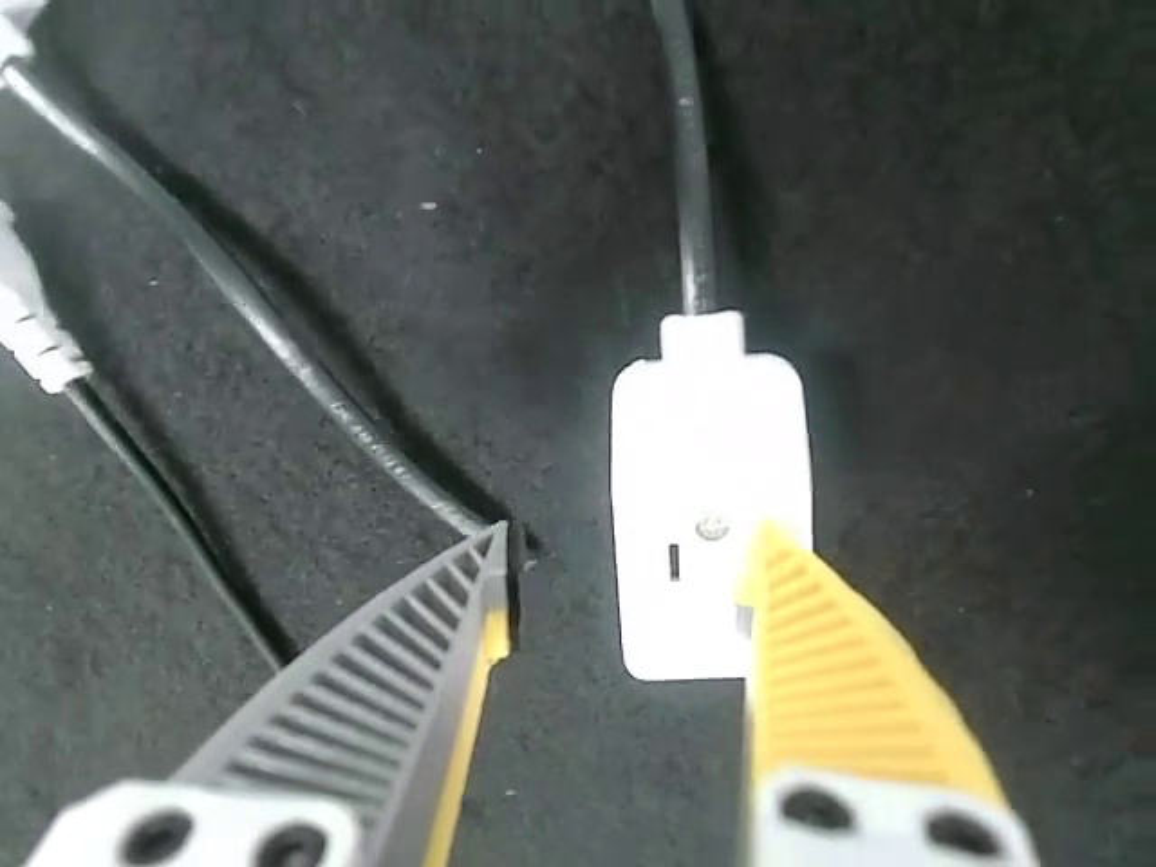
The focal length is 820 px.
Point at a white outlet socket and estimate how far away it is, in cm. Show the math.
Pixel: (708, 490)
Edge pixels: (611, 500), (811, 492)
Apparent size = √((811 − 611)² + (500 − 492)²) = 200 px
Physical size ≈ 3.0 cm
Distance from the camera = focal length × physical size / apparent size = 820 × 3.0 / 200 = 12.3 cm
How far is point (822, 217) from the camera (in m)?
0.127
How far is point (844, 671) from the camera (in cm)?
9.5
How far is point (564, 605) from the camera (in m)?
0.153
